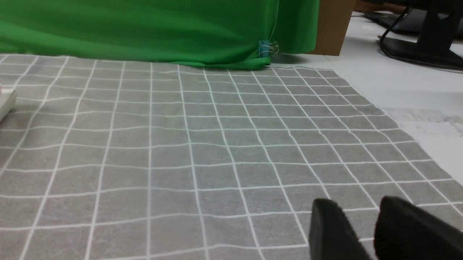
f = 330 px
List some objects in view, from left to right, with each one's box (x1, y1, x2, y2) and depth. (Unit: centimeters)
green cloth: [0, 0, 319, 69]; 59.2 cm
white plastic object: [0, 86, 16, 121]; 40.2 cm
brown cardboard box: [309, 0, 356, 56]; 68.2 cm
black monitor stand: [383, 0, 463, 68]; 74.7 cm

